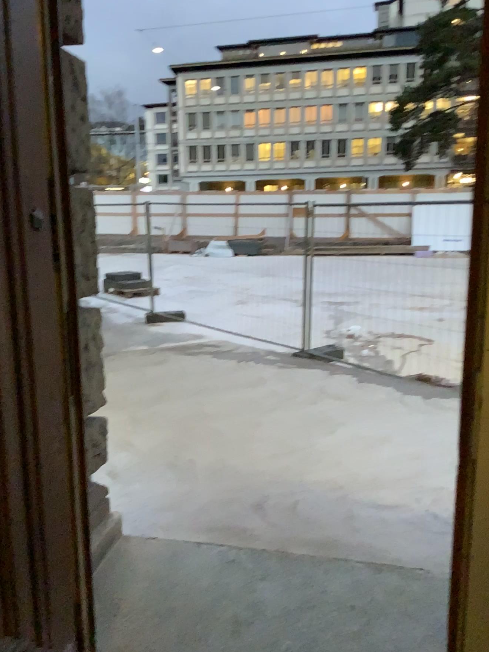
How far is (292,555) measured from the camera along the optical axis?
2.60 metres

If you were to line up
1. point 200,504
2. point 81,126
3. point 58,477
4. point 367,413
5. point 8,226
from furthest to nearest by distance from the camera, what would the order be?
point 367,413
point 200,504
point 81,126
point 58,477
point 8,226

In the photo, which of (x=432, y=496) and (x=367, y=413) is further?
(x=367, y=413)

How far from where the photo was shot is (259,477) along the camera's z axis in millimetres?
3504

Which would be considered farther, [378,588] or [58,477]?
[378,588]

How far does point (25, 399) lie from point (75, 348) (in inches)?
12.3

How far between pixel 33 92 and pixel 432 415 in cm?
398

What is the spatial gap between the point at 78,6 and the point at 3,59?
3.14 ft

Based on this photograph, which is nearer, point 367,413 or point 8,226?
point 8,226

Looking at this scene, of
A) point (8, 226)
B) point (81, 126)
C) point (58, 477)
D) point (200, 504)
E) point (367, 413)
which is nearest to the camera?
point (8, 226)

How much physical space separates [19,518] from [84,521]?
0.42 metres

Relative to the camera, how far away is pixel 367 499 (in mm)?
3181

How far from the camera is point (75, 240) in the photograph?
2.18m

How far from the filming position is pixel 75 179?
2.16m

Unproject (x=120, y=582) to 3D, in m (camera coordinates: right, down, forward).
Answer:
(-0.50, 1.04, 2.39)

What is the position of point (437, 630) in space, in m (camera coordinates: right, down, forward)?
(0.68, 1.08, 2.11)

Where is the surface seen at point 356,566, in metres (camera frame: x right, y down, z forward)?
(0.48, 1.02, 2.52)

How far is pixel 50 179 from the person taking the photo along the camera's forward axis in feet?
5.14

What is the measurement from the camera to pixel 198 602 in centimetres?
227

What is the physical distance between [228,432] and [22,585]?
115 inches

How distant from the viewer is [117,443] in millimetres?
4088

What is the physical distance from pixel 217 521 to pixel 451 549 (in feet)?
4.94

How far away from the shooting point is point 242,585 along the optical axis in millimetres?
2379
